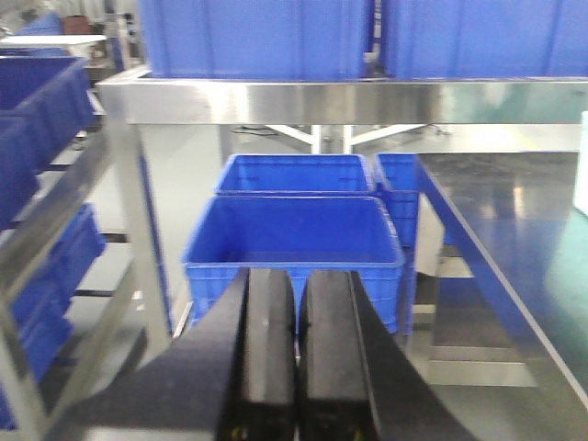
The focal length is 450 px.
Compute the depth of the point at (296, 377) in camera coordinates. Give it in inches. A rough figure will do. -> That's 3 inches.
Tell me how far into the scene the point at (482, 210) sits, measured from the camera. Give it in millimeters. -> 505 millimeters.
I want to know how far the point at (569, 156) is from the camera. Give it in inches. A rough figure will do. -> Approximately 26 inches.
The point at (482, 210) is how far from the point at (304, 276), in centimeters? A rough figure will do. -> Estimated: 40 centimeters.
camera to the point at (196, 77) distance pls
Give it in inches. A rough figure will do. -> Maybe 27 inches.
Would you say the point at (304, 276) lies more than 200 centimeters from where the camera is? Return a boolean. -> False
